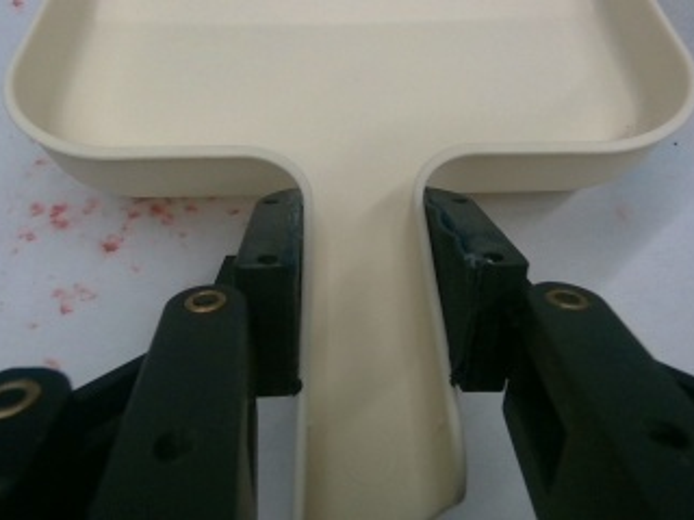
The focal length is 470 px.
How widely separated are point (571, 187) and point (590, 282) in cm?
2.8

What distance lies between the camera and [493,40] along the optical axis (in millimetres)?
150

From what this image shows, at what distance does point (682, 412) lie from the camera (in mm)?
53

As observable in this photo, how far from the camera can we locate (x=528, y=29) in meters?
0.154

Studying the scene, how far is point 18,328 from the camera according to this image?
127mm

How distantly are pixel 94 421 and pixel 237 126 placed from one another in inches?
3.60

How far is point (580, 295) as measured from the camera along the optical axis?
75 mm

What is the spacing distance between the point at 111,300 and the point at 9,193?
2.00 inches

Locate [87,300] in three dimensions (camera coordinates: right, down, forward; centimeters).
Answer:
(-7.3, 1.1, 13.0)

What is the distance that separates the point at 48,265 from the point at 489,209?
0.129m

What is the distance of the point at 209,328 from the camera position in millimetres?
68

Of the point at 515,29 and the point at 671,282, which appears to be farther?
the point at 515,29

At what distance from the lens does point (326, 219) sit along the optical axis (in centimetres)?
11.7

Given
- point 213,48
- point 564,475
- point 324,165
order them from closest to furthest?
point 564,475
point 324,165
point 213,48

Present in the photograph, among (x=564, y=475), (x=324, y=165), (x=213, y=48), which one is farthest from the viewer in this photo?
(x=213, y=48)

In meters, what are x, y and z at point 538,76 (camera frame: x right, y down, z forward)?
(0.057, -0.055, 0.142)

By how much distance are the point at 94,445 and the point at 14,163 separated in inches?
4.80

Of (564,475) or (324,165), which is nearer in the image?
(564,475)

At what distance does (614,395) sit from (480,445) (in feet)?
0.223

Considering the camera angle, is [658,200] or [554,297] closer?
[554,297]

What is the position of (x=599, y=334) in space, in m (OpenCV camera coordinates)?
(0.035, 0.010, 0.066)

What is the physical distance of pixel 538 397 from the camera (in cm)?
7.1

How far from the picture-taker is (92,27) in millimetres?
147
